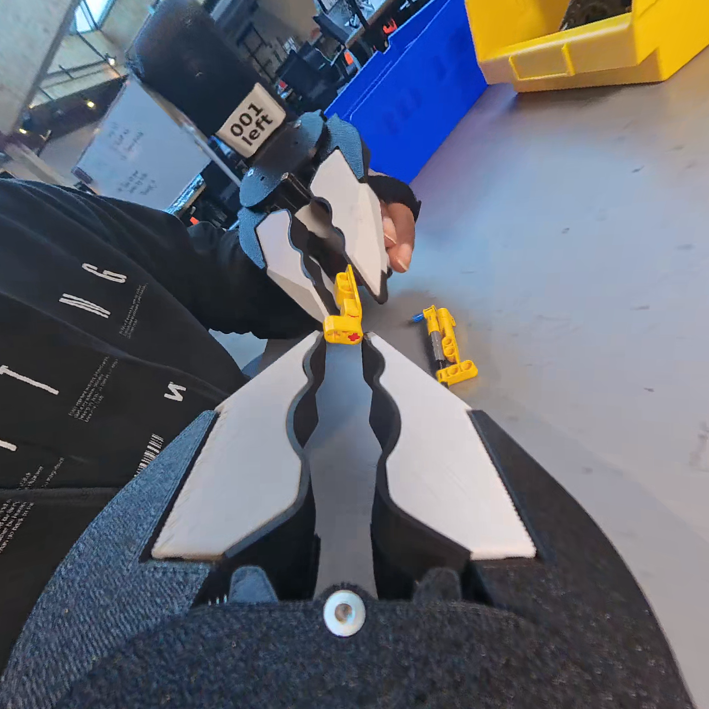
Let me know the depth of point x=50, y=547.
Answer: Approx. 8.0 in
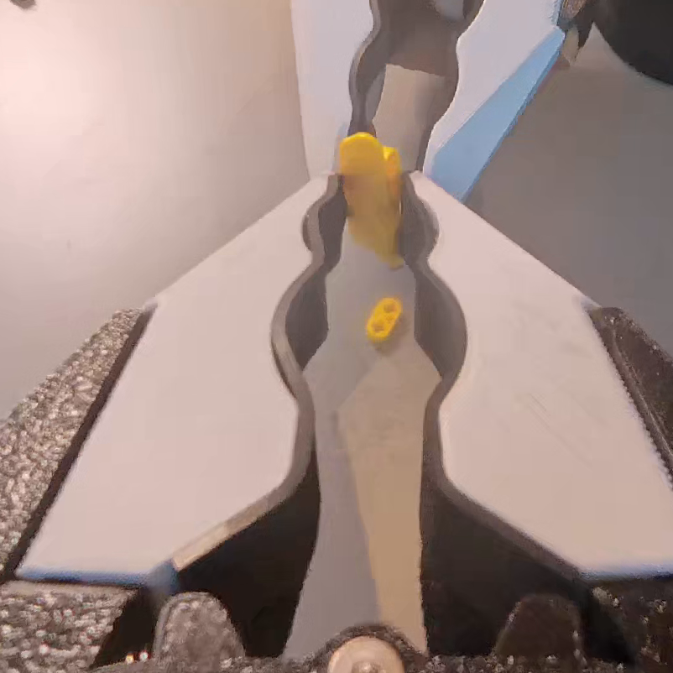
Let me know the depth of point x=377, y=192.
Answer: Approx. 5.6 in
